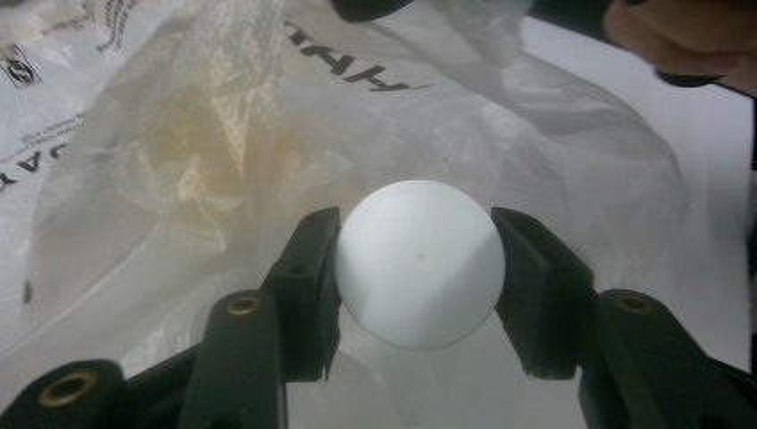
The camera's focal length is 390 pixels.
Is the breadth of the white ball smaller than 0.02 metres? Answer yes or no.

No.

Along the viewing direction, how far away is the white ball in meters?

0.077 metres.

